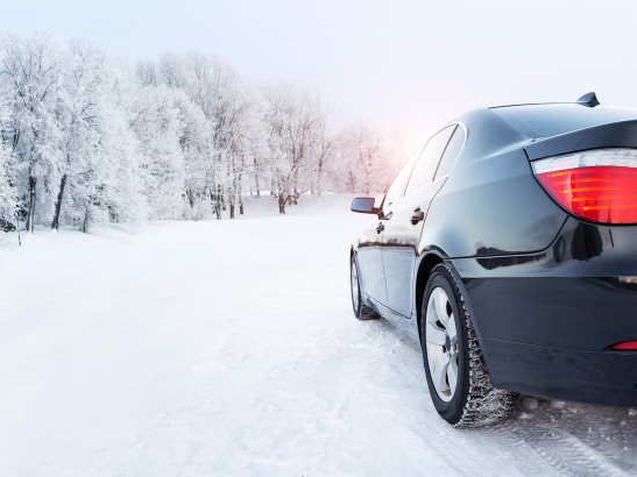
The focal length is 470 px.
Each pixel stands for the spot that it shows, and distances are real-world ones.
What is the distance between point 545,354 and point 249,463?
54.9 inches

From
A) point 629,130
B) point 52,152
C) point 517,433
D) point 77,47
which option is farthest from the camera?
point 77,47

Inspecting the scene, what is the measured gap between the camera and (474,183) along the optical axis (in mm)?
2235

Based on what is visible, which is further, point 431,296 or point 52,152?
point 52,152

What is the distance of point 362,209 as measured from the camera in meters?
4.67

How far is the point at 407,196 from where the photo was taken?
3.43 metres

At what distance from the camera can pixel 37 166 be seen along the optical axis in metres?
17.0

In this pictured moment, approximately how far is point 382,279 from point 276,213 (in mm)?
36166

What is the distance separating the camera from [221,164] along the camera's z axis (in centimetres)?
3330

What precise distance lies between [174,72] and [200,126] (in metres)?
5.83

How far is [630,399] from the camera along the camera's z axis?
62.0 inches

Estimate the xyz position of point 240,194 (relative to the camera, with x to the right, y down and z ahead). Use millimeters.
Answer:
(-6192, -3482, 37538)

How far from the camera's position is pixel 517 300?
1.84 meters

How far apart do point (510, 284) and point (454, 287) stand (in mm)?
408

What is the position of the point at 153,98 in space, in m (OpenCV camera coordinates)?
(-9.93, -8.45, 28.52)

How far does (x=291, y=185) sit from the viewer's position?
3914 centimetres

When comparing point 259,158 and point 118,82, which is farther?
point 259,158

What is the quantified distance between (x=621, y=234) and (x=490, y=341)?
695 mm

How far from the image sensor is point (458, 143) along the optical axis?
2.74 metres

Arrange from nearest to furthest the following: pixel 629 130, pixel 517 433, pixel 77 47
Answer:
pixel 629 130 < pixel 517 433 < pixel 77 47

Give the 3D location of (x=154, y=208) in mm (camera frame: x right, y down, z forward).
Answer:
(-8998, -1634, 26021)

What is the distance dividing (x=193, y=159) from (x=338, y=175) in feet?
71.3

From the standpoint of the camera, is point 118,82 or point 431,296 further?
point 118,82
